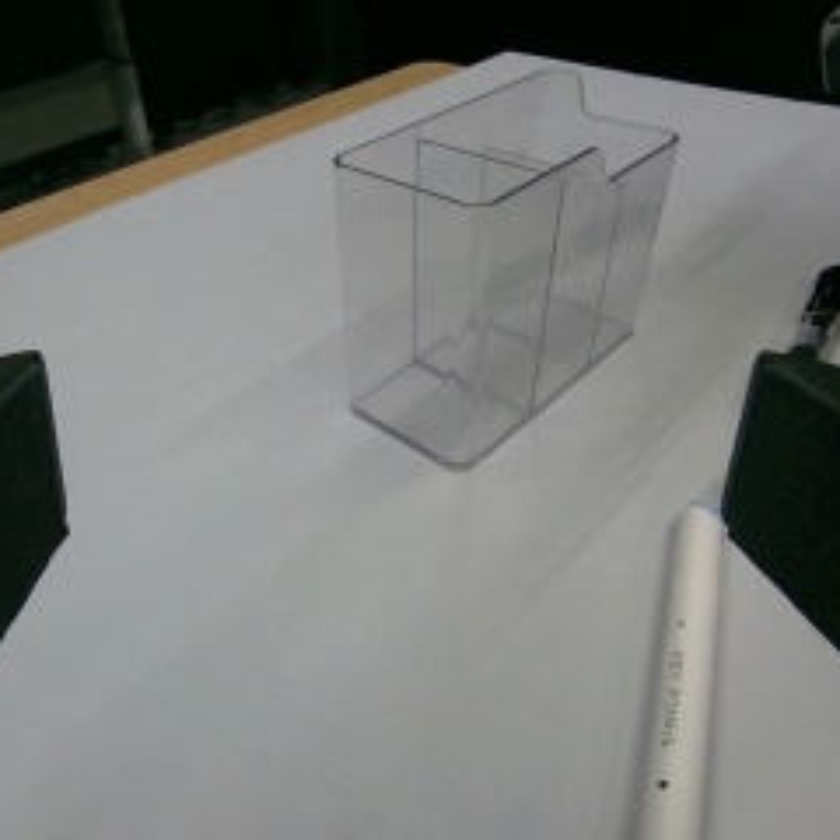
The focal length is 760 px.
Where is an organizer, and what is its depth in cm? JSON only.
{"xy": [505, 264], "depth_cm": 23.1}
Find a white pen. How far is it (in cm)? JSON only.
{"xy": [677, 698], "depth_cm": 19.2}
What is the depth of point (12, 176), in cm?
191.2
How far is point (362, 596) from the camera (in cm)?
23.6
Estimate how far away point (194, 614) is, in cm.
23.4
